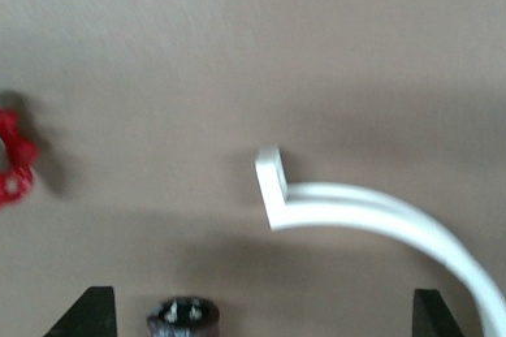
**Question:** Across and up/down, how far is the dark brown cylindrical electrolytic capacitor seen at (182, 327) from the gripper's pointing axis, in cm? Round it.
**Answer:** Left by 4 cm / down by 2 cm.

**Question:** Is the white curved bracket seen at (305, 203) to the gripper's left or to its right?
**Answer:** right

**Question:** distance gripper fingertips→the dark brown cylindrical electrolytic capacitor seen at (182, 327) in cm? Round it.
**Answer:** Approximately 6 cm.

